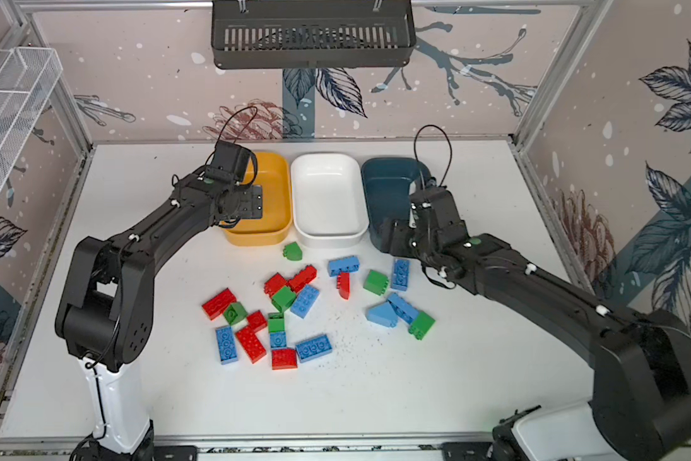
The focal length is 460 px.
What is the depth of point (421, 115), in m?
1.23
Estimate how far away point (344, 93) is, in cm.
118.0
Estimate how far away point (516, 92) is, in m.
1.17
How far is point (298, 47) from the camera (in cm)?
107.7
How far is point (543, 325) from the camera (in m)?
0.54
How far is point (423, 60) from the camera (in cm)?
110.0
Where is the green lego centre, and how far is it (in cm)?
(284, 299), 91.7 cm
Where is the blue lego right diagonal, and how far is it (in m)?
(406, 309), 0.903 m
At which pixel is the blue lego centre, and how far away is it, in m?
(303, 305), 0.926 m
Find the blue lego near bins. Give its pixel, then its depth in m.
(337, 266), 0.971 m
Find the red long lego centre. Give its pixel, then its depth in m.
(308, 275), 0.952 m
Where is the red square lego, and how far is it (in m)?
(276, 282), 0.953 m
